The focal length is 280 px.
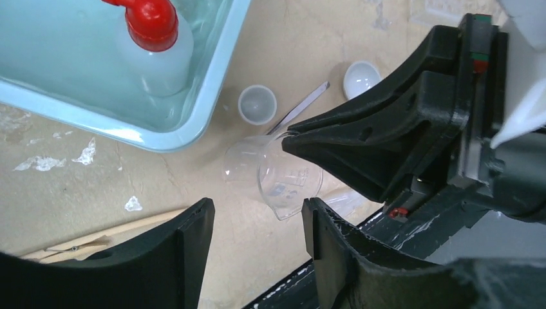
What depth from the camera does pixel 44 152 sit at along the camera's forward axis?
274 mm

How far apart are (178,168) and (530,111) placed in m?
0.304

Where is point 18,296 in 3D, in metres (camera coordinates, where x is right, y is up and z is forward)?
(-0.037, -0.020, 0.039)

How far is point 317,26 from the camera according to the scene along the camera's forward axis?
1.233 ft

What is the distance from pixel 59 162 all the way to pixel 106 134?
0.163 metres

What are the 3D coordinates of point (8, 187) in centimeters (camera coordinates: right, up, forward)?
(-26.0, -2.9, 26.5)

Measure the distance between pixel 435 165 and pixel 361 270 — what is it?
9.0cm

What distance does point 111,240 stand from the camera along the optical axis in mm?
295

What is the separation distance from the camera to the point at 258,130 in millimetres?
351

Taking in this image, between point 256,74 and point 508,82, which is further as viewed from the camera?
point 256,74

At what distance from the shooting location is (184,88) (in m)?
0.312

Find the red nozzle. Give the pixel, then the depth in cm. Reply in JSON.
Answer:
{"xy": [157, 38], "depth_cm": 18.5}

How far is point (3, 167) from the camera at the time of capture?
26.4 centimetres

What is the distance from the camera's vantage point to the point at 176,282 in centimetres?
9.0

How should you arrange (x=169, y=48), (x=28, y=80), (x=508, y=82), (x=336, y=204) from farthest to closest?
(x=336, y=204)
(x=28, y=80)
(x=169, y=48)
(x=508, y=82)

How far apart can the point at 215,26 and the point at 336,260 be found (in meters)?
0.309

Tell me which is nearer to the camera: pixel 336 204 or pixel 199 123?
pixel 199 123

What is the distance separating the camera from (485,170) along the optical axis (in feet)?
0.315
